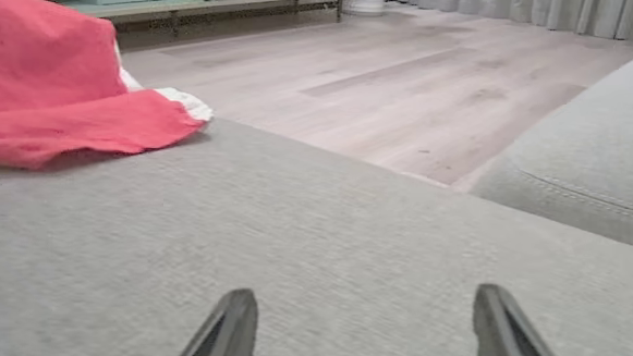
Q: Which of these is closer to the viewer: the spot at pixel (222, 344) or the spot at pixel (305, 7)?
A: spot at pixel (222, 344)
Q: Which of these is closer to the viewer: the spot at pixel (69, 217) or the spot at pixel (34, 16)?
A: spot at pixel (69, 217)
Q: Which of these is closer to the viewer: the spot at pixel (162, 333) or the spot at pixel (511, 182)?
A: spot at pixel (162, 333)
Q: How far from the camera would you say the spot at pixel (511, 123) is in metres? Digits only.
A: 1.629
